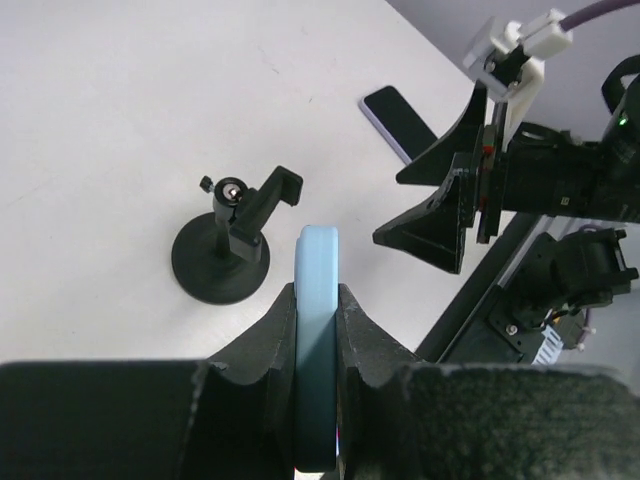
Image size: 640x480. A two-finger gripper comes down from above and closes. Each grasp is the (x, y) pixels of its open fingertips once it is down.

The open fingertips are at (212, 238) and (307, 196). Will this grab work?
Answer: Yes

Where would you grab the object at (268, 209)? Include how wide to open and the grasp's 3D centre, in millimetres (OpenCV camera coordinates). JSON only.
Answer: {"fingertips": [[203, 182], [279, 230]], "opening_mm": 72, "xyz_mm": [-65, -33, 318]}

